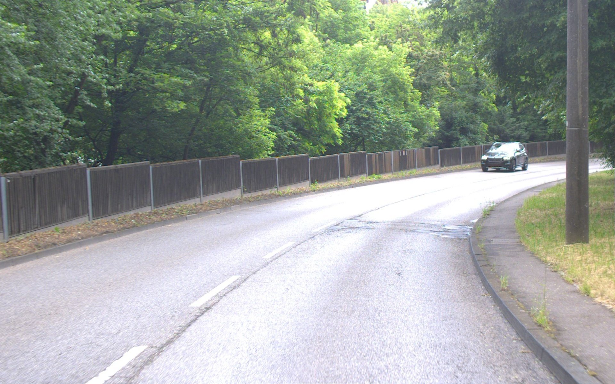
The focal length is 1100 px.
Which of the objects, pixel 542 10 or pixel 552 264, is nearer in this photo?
pixel 552 264

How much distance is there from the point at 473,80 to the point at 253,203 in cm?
4124

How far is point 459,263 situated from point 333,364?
9330 millimetres

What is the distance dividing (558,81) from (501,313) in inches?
565

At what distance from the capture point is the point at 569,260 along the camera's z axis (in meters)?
15.7

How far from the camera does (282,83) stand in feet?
140

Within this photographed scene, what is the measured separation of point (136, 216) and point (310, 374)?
15.1 meters

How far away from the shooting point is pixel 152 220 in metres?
23.1

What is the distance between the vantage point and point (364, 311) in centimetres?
1171

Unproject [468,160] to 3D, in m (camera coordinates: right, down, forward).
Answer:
(9.20, -1.56, 61.99)

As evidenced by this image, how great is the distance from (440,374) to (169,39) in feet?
75.3

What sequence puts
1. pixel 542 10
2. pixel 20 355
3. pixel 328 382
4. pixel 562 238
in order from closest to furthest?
pixel 328 382
pixel 20 355
pixel 562 238
pixel 542 10

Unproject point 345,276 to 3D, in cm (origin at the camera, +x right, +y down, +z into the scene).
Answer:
(55, 122, 1525)

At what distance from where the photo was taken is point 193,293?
13.0 metres

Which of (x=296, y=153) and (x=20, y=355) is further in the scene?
(x=296, y=153)

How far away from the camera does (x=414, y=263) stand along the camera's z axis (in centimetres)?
1739

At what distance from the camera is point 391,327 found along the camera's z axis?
10611 mm

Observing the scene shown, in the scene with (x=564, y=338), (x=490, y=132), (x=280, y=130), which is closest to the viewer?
(x=564, y=338)

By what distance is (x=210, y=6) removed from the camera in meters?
31.7

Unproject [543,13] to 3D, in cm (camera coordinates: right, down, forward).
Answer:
(479, -349, 2210)

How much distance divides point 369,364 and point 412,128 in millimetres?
45623

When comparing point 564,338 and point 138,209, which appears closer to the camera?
point 564,338

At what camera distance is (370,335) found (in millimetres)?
10216
